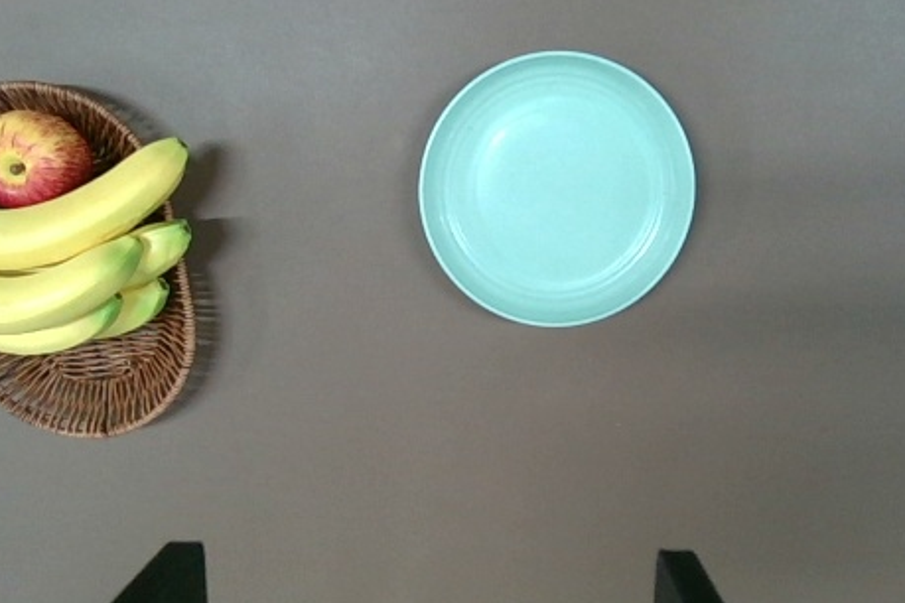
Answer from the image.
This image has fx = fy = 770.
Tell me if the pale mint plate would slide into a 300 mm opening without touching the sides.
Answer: yes
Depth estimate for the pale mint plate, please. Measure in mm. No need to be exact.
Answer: About 571 mm from the camera.
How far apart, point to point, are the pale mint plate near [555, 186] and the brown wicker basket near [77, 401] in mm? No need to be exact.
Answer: ~429 mm
